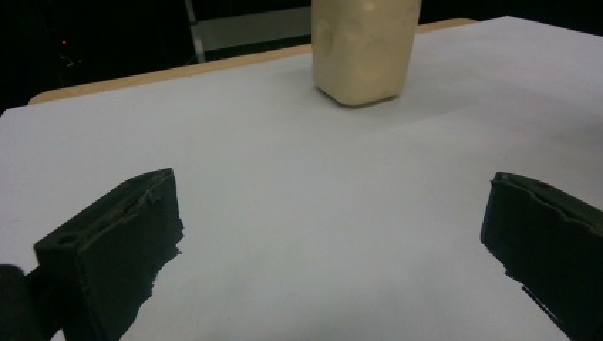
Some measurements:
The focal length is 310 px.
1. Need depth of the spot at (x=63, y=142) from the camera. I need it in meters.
0.286 m.
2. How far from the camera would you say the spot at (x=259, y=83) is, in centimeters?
37.7 cm.
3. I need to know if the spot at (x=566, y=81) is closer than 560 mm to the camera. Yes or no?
Yes.
